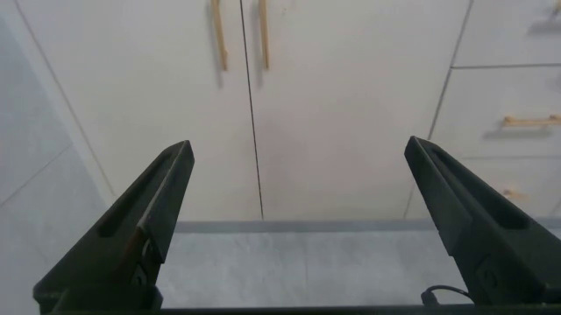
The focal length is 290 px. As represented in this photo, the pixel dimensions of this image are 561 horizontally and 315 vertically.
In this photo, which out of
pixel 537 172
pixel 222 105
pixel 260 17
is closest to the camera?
pixel 260 17

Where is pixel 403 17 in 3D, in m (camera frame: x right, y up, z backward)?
(0.232, 0.272, -0.529)

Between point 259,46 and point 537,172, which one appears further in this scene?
point 537,172

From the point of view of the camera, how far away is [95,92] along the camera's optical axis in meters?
0.610

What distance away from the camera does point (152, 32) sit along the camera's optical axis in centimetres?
54.1

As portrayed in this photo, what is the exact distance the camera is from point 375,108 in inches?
25.27

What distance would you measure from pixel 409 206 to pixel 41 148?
3.071 ft

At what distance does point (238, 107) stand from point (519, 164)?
2.479 feet

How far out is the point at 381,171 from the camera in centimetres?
75.5

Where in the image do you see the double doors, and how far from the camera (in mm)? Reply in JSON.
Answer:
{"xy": [351, 114], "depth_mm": 652}

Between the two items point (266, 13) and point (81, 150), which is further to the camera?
point (81, 150)

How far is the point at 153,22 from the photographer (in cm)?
52.9

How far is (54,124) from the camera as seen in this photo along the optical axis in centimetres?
63.1

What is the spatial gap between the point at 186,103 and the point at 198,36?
151mm

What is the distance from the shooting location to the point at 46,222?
0.602 m

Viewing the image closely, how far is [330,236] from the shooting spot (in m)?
0.960

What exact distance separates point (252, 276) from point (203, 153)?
40.5 centimetres

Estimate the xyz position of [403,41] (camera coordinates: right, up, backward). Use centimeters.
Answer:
(24.3, 23.6, -55.6)
